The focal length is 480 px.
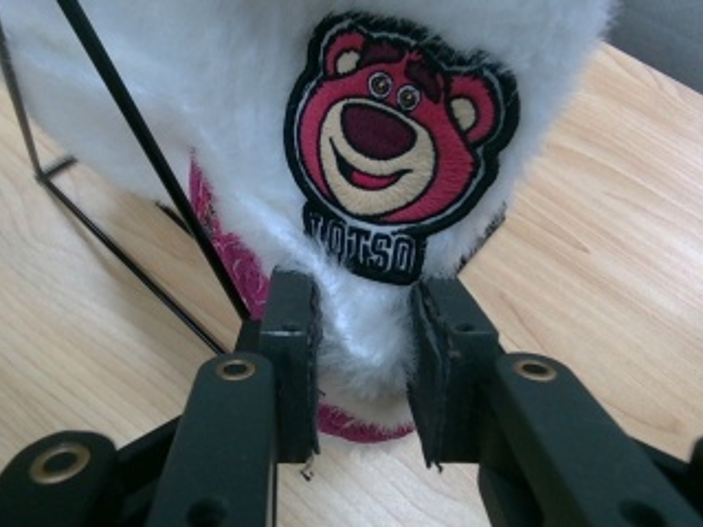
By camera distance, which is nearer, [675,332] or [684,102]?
[675,332]

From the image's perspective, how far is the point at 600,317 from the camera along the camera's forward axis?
25.1 cm

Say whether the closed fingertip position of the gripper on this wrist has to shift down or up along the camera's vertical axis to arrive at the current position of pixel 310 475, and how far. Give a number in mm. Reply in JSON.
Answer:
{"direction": "down", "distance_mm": 79}

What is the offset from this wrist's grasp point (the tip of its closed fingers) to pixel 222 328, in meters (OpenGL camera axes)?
(-0.059, -0.023, -0.101)

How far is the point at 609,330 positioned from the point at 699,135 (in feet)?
0.58

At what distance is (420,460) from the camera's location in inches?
7.96

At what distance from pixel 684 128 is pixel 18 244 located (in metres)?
0.40

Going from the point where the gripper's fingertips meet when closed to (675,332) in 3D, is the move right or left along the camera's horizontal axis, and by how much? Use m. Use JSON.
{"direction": "right", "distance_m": 0.163}

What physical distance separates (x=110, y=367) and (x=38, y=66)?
122 millimetres

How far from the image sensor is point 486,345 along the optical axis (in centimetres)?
7.2

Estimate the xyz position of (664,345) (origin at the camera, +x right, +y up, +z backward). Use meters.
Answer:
(0.156, -0.041, -0.249)

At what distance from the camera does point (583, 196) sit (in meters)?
0.29

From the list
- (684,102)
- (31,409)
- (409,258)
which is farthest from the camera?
(684,102)

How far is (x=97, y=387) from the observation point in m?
0.19

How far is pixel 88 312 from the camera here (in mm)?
207

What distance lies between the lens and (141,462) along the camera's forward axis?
0.199 ft

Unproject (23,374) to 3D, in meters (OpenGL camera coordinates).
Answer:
(-0.138, -0.047, -0.191)

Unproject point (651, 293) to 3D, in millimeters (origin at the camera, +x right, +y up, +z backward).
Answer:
(158, -16, -263)

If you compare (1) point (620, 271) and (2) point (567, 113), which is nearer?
(1) point (620, 271)

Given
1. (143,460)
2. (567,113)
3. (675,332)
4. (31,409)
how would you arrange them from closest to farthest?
(143,460) < (31,409) < (675,332) < (567,113)

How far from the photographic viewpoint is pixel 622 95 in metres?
0.34

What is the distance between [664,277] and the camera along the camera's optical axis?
269 millimetres

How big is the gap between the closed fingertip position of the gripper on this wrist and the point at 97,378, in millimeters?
143

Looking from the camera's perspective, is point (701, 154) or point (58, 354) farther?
point (701, 154)

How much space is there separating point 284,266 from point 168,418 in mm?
134

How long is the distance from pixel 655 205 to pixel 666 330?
8.2cm

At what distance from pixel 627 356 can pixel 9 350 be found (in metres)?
0.28
